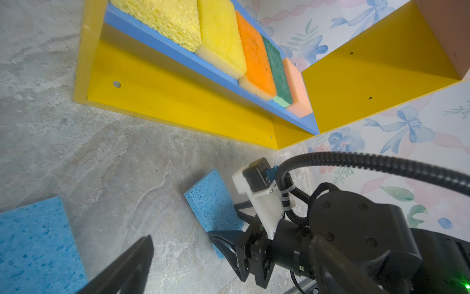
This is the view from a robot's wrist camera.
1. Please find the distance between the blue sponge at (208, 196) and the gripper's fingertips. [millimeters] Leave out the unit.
187
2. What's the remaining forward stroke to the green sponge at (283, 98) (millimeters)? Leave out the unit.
240
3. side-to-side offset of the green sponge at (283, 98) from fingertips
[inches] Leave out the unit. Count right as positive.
3.8
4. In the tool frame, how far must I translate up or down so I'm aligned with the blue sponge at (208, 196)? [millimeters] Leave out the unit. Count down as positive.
100
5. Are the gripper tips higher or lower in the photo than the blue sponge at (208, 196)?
lower
